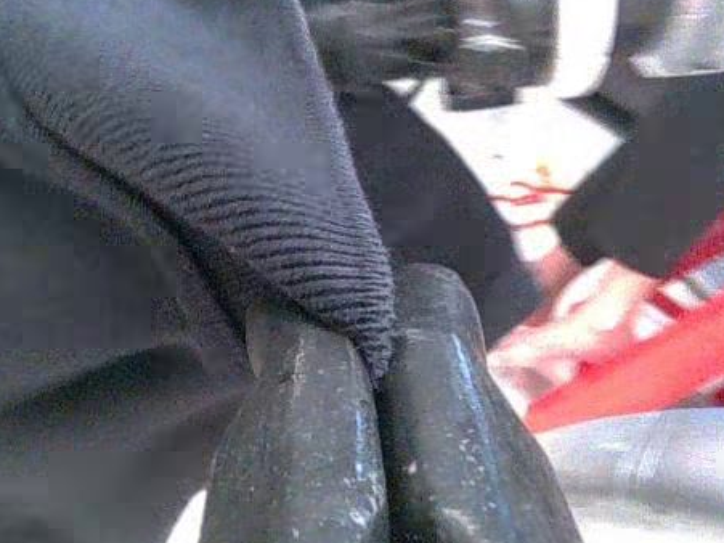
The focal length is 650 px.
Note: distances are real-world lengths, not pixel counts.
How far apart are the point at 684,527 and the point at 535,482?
1.218 feet

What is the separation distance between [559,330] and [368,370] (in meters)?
0.949

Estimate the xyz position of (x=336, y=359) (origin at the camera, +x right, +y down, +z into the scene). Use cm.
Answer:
(-0.3, 0.9, 6.6)

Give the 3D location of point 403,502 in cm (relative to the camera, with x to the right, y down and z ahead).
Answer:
(0.4, 2.1, 5.9)

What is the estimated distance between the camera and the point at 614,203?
899 millimetres

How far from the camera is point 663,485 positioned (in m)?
0.380

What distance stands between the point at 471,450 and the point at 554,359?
0.972 m

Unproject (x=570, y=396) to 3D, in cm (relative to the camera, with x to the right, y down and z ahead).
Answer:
(29.2, 17.7, 93.5)

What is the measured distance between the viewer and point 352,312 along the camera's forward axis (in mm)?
71

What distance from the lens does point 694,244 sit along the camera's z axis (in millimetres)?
867

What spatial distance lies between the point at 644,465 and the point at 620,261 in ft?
1.824

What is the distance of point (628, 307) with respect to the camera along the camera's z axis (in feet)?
3.009

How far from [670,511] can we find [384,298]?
37.2cm

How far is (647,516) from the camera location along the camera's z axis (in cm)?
38.5

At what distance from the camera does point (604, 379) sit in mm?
913

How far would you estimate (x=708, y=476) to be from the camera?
366 millimetres

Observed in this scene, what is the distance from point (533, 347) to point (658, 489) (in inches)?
24.29

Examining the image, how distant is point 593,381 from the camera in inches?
36.36
